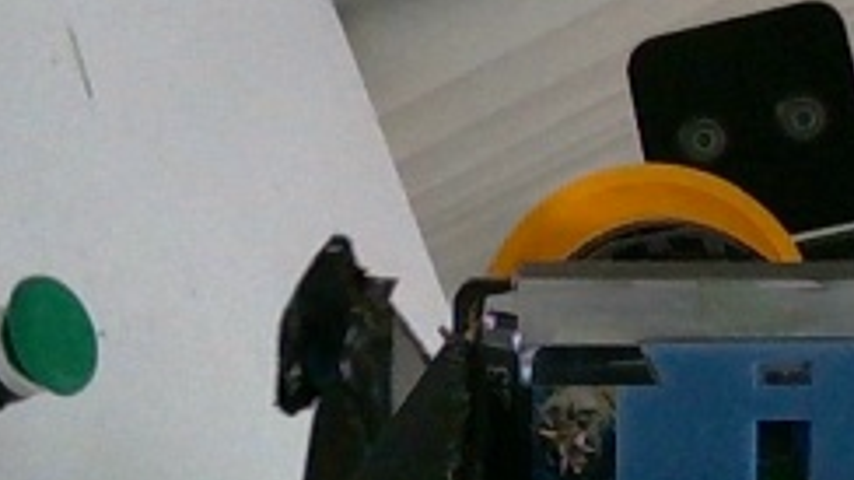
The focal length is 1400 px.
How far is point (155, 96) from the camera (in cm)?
72.0
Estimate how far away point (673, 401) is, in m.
0.083
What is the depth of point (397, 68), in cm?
109.7
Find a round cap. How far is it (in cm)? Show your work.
Position in the image: (47, 327)
Edges: (32, 377), (72, 295)
Apparent span = √((72 − 32)² + (377 − 295)²) = 91 px
Physical span ≈ 2.9 cm
Depth = focal length × physical span / apparent span = 1400 × 2.9 / 91 = 44.6 cm
